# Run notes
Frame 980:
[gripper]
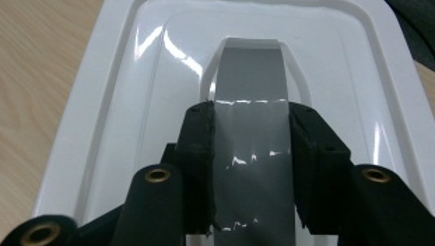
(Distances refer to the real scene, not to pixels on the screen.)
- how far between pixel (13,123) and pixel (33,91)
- 3.7cm
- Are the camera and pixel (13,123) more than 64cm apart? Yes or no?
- No
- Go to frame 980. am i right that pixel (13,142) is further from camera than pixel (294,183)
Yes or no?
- Yes
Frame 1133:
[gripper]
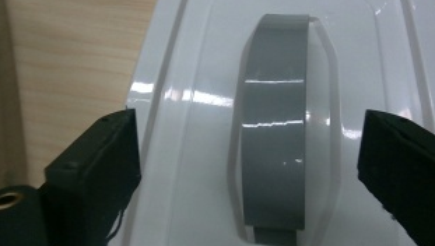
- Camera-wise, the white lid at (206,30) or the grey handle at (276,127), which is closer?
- The grey handle
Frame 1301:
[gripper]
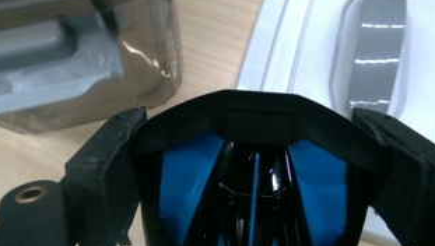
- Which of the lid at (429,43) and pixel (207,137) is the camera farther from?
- The lid at (429,43)
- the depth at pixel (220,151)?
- 7.8cm
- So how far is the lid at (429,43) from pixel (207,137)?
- 23.0cm
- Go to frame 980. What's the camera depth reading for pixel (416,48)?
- 122.4cm
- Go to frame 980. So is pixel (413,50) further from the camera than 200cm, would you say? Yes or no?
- No
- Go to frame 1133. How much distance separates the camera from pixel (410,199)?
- 7.5cm
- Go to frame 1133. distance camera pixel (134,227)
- 15.2cm
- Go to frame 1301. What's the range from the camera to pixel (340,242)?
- 7.4cm
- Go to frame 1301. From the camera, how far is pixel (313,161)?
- 7.5cm
